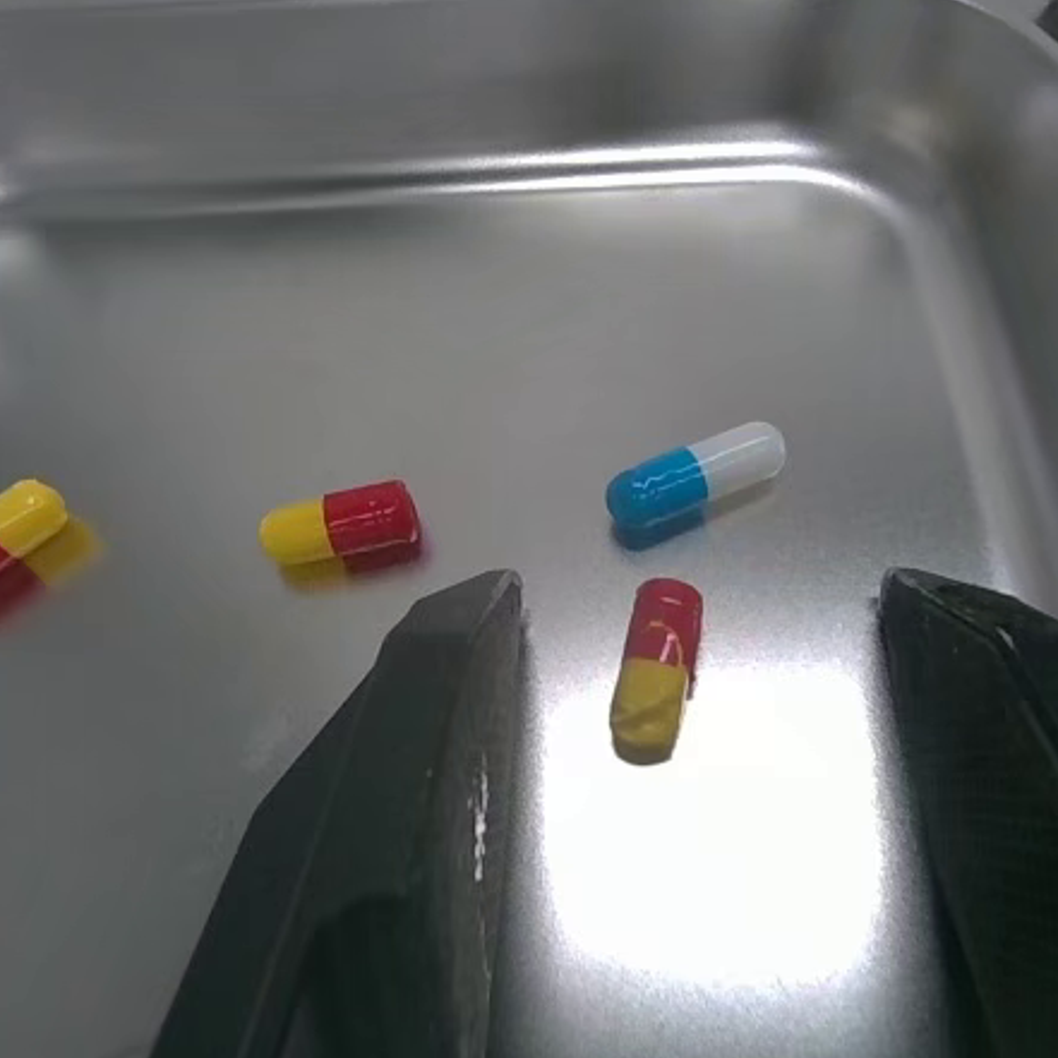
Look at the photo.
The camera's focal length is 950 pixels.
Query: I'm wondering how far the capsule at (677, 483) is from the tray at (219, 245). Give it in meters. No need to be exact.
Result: Roughly 0.09 meters.
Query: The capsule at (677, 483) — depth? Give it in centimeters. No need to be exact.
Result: Maybe 11 centimeters.
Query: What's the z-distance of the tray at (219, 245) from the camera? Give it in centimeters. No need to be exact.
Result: 15 centimeters from the camera.
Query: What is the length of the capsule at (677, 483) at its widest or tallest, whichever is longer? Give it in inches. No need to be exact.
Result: Roughly 1 inch at its longest.
